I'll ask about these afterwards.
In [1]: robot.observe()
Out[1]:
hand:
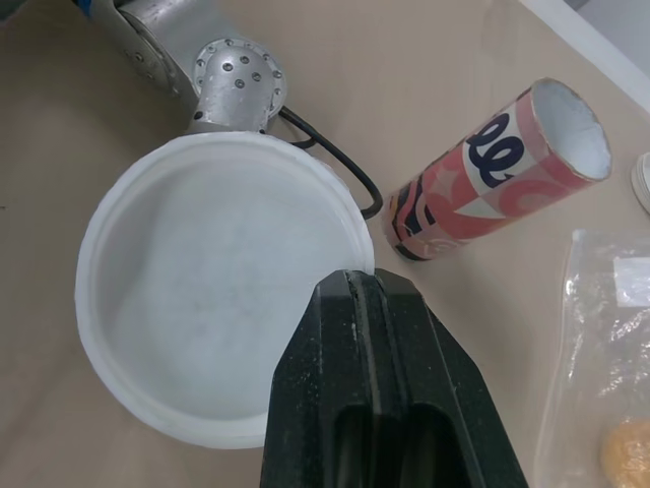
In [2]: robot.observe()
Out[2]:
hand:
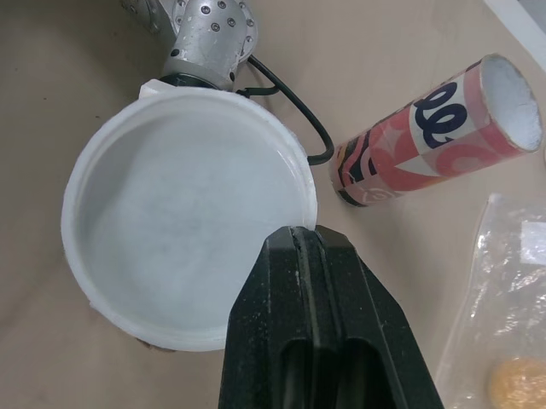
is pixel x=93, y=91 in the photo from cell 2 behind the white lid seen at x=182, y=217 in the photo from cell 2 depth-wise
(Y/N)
Y
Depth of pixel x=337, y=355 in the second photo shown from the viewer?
5.7 cm
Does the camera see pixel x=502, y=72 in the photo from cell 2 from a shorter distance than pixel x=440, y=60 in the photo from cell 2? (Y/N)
Y
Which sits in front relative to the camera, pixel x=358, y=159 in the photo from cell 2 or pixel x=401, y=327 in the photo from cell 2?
pixel x=401, y=327 in the photo from cell 2
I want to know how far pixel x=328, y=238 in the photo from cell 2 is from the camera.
7.9 cm
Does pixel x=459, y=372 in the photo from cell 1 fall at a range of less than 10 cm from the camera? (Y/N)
Y
